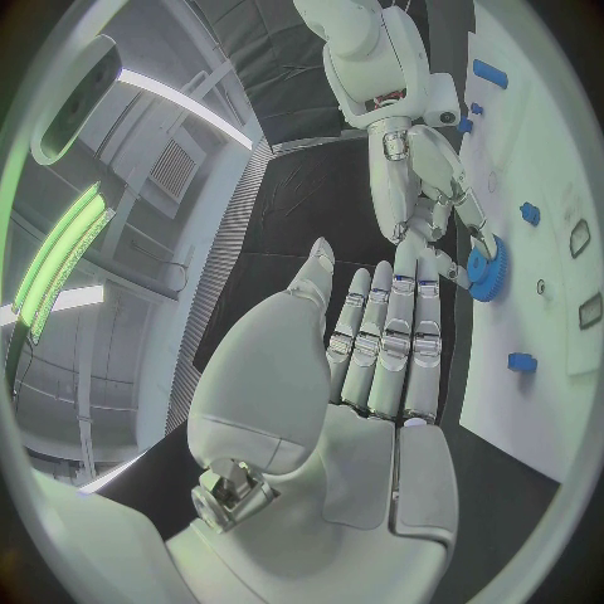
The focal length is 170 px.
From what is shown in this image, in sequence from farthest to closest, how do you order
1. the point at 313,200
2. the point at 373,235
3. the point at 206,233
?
1. the point at 206,233
2. the point at 313,200
3. the point at 373,235

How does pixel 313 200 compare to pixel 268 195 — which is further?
pixel 268 195

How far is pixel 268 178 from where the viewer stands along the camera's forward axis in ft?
3.968

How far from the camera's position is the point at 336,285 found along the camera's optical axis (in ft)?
2.549

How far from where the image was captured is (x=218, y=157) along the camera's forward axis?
1826 millimetres

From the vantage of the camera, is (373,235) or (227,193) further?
(227,193)

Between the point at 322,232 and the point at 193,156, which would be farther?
the point at 193,156

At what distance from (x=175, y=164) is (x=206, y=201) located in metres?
0.533

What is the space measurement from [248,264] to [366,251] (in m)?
0.736

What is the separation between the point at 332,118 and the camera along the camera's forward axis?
91.5 cm

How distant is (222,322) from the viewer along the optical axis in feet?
3.409

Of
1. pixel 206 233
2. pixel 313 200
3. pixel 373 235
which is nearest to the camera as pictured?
pixel 373 235

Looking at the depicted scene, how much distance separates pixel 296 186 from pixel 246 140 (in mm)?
1043

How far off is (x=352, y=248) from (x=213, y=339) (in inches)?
38.17

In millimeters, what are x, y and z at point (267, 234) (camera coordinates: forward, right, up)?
(1067, -246, 366)

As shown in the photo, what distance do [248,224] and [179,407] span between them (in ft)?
4.322

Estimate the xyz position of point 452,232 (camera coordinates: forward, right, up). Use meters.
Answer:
(0.580, 0.672, 0.263)

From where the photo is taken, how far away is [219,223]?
139.5cm

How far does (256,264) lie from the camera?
1045 millimetres

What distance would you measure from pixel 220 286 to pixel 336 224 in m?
0.881

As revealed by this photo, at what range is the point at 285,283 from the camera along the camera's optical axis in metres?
0.907

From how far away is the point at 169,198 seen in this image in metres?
1.404

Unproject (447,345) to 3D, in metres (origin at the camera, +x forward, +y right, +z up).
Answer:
(0.525, 0.559, -0.130)
